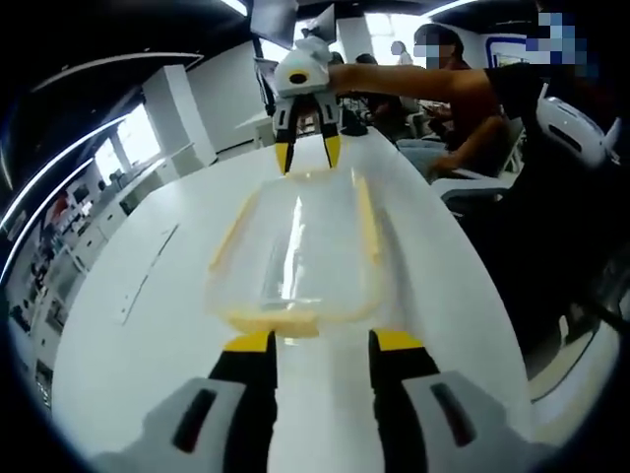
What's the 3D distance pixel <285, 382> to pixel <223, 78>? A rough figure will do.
I'd say 535 cm.
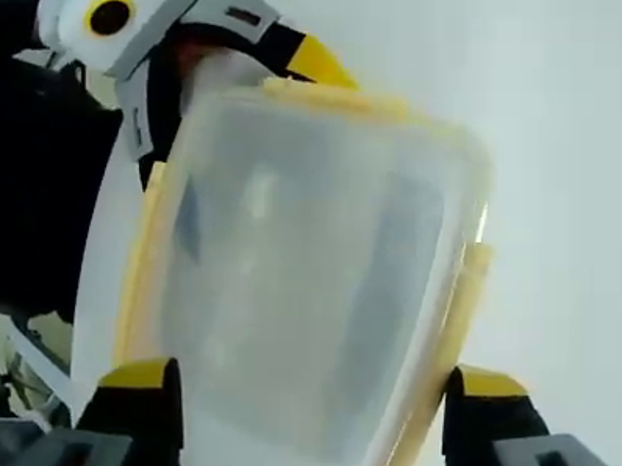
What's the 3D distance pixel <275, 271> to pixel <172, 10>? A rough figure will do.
I'd say 17 cm.
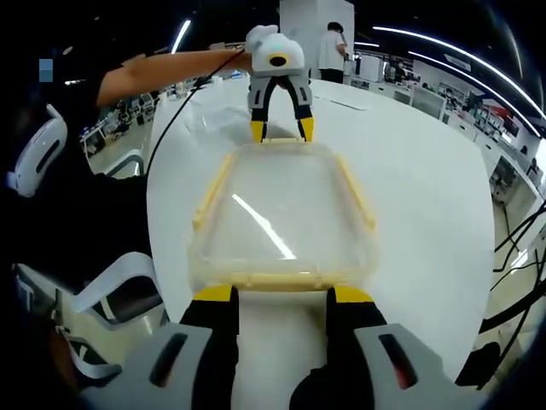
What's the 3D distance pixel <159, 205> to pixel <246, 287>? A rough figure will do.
I'd say 17 cm.
